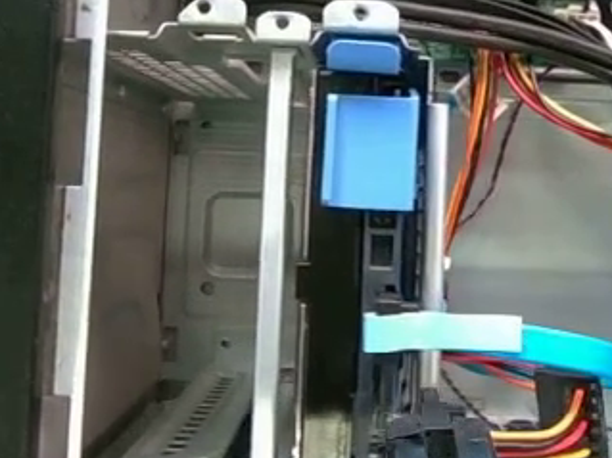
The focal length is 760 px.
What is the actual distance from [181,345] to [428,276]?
0.176 m

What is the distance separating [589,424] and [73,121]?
138 mm

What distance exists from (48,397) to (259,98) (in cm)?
16.4

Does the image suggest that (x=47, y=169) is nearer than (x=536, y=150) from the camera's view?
Yes

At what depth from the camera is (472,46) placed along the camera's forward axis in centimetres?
24.1

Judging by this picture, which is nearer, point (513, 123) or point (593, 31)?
point (593, 31)

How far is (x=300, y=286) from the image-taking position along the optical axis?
7.08 inches

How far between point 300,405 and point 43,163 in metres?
0.078

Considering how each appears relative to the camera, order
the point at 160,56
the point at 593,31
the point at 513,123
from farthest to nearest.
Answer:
the point at 513,123
the point at 593,31
the point at 160,56

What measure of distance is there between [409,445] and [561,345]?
0.044 m

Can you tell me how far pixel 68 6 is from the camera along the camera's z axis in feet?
0.538

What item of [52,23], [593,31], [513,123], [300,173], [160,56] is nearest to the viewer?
[52,23]

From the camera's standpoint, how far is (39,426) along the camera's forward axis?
0.550 ft

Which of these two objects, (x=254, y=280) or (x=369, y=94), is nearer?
(x=369, y=94)

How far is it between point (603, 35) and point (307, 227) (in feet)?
0.509

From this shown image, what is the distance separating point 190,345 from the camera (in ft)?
1.094

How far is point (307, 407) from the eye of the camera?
0.598 feet

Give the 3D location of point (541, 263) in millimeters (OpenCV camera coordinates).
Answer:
(102, 15, 324)

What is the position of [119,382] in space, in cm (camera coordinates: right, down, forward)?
(-5.9, 4.9, 26.1)

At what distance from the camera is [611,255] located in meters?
0.322

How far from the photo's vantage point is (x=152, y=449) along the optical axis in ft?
0.760

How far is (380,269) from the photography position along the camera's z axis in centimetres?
17.9

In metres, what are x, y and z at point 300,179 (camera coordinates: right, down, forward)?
(-0.001, -0.012, 0.183)
